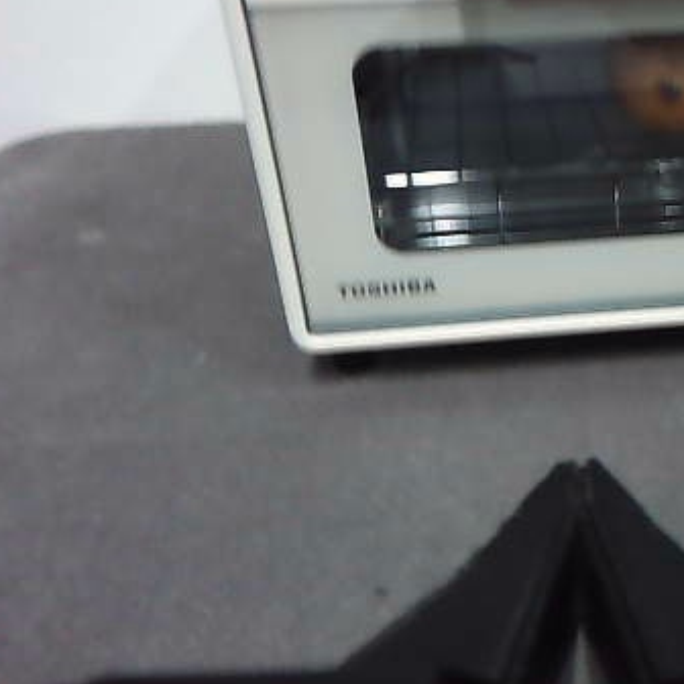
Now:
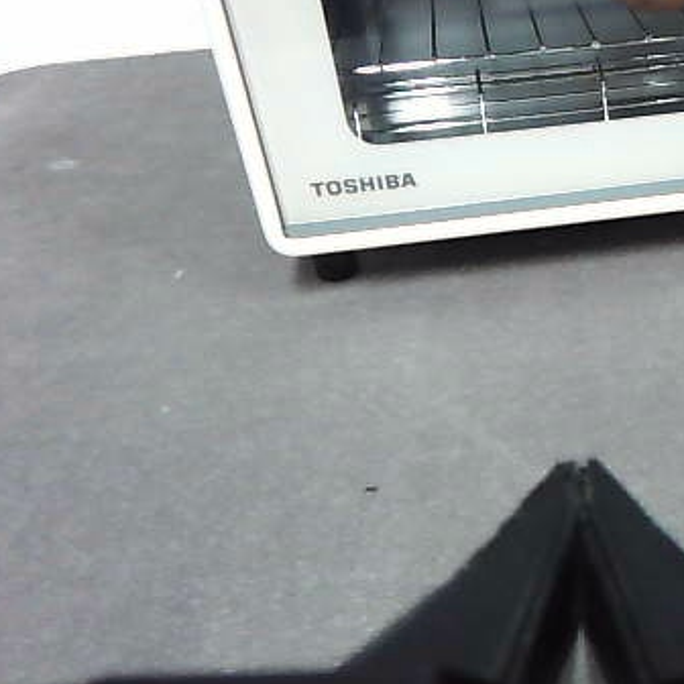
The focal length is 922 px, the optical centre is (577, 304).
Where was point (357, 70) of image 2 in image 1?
[387, 184]
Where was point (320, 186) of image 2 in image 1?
[346, 288]
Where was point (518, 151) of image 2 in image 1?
[534, 263]
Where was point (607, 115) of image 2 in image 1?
[620, 231]
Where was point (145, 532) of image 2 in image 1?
[162, 626]
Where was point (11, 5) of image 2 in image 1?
[48, 73]
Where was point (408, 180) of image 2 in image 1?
[428, 285]
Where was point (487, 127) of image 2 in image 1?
[506, 239]
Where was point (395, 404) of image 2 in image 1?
[406, 504]
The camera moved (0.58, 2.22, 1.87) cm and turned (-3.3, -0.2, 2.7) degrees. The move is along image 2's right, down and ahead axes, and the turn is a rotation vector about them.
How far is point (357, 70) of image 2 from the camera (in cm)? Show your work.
Same point in image 1: (387, 184)
Lens distortion: small
With the camera's turn undone = (387, 184) rotated by (3.3, 0.2, -2.7) degrees = (382, 139)
Disparity in y = 139 - 70 = 69 px
Pixels from centre = 139 - 304 = -165 px
Depth = (focal length * move down - pixels from centre * move ahead) / disparity = (922 * 2.22 - (-165) * 1.87) / 69 = (2046.84 - (-308.55)) / 69 = 2355.39 / 69 = 34.1 cm
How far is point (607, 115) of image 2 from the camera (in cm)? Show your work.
Same point in image 1: (620, 231)
Lens distortion: small
With the camera's turn undone = (620, 231) rotated by (3.3, 0.2, -2.7) degrees = (619, 175)
Disparity in y = 175 - 115 = 60 px
Pixels from centre = 175 - 304 = -129 px
Depth = (focal length * move down - pixels from centre * move ahead) / disparity = (922 * 2.22 - (-129) * 1.87) / 60 = (2046.84 - (-241.23)) / 60 = 2288.07 / 60 = 38.1 cm
